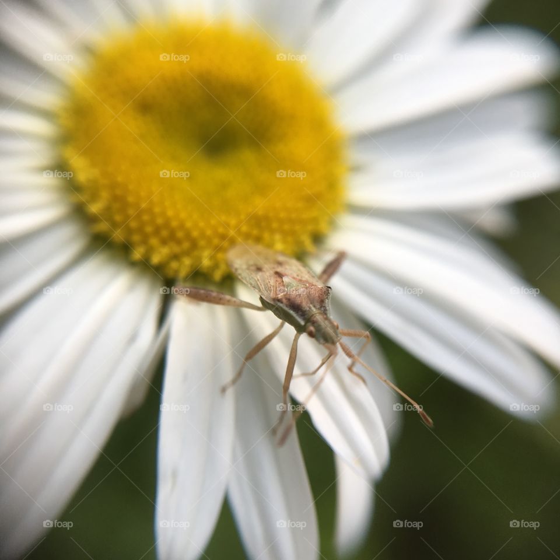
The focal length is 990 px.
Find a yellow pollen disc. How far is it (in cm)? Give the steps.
Location: (202, 146)
Edge pixels: (62, 108), (342, 183)
Span in the image = sqrt((342 - 62)^2 + (183 - 108)^2) = 290 px
True span: about 1.6 cm
Depth = focal length * true span / span in the image = 990 * 1.6 / 290 = 5.5 cm
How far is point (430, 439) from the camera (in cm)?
5.4
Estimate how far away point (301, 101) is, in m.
0.06
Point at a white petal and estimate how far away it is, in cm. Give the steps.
Location: (447, 338)
Edge pixels: (337, 275), (552, 401)
Span in the image = sqrt((552 - 337)^2 + (401 - 275)^2) = 249 px
True span: about 1.3 cm
Depth = focal length * true span / span in the image = 990 * 1.3 / 249 = 5.2 cm
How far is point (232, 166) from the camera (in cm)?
5.6
